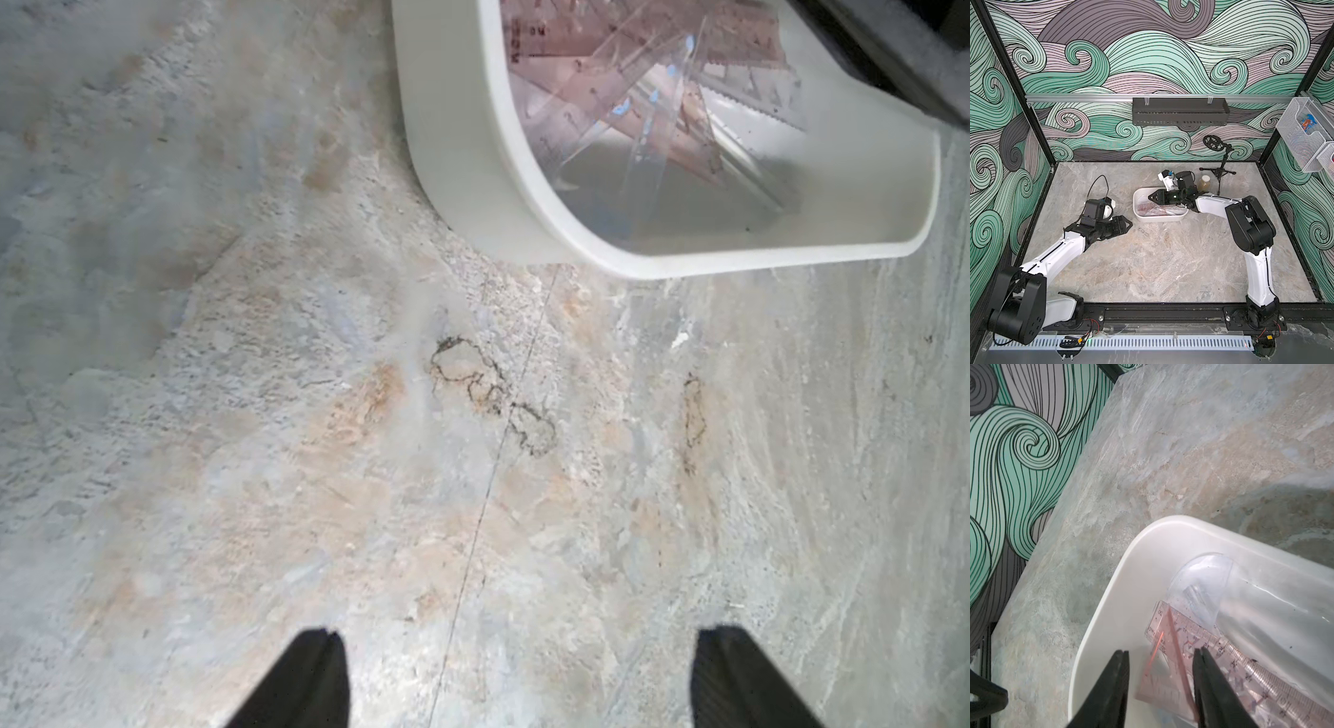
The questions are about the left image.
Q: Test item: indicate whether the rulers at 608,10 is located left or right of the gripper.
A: Right.
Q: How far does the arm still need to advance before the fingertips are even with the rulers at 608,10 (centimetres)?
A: About 19.7 centimetres.
